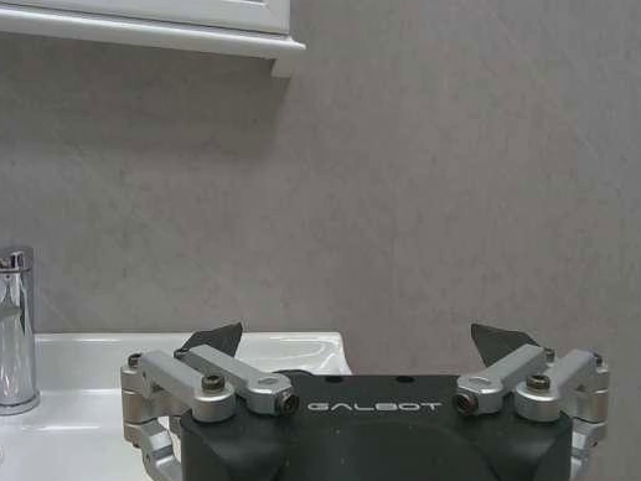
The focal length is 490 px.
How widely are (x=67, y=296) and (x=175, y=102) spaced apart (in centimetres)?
29.5

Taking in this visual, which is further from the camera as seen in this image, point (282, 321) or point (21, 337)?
point (282, 321)

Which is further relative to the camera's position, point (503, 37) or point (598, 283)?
point (598, 283)

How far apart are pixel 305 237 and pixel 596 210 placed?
492 mm

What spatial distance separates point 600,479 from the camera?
2.725 feet

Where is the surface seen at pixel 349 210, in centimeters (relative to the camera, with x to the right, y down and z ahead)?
(4.2, -4.5, 70.8)

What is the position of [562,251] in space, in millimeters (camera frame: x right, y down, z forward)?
(397, 18, 778)

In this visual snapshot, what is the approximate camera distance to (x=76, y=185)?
2.077 ft

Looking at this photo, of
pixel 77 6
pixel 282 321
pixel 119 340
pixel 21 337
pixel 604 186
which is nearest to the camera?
pixel 77 6

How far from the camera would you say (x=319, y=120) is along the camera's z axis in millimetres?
688

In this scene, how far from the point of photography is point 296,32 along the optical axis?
0.669 metres

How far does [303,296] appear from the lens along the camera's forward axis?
70.5cm

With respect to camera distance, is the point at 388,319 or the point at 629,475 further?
the point at 629,475

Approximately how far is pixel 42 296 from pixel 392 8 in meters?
0.628

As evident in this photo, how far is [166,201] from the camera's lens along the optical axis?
0.657 meters

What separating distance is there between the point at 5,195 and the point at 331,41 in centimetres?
47.9

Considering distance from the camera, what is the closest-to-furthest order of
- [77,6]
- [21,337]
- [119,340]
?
[77,6], [21,337], [119,340]

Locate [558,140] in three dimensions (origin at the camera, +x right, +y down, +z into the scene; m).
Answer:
(0.385, -0.161, 0.760)

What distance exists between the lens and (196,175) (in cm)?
66.2

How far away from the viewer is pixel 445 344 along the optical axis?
0.755 metres

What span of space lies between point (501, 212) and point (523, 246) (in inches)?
2.68

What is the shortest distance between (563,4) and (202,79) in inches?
22.79

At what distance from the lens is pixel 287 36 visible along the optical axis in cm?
56.6
